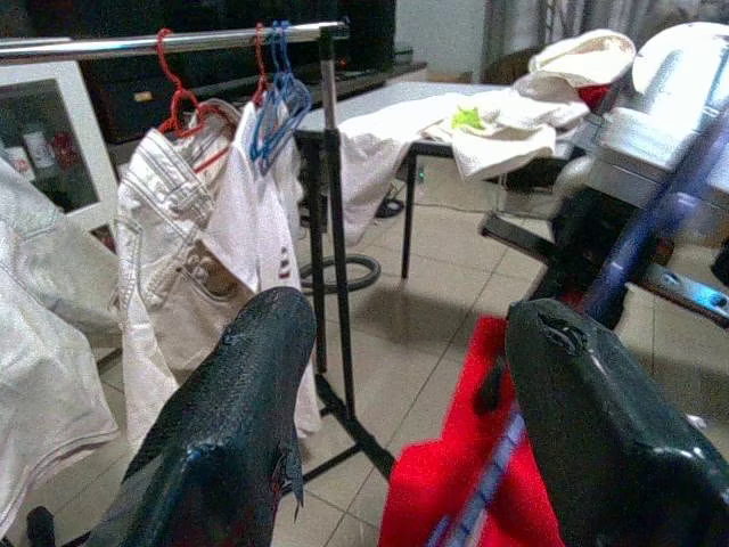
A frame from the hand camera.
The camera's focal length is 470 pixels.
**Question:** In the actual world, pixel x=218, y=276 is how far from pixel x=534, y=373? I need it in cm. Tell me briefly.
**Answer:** Looks like 64.6 cm.

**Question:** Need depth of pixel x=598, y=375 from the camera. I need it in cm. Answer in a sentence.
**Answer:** The depth is 6.9 cm.

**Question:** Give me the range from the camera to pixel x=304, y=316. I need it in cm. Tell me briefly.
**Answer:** Approximately 9.4 cm.

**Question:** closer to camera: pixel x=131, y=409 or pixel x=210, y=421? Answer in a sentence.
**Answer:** The nearer one is pixel x=210, y=421.

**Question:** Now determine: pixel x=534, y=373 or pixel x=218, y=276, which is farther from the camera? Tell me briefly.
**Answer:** Probably pixel x=218, y=276.

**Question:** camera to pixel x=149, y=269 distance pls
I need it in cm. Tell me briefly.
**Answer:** 60.7 cm.

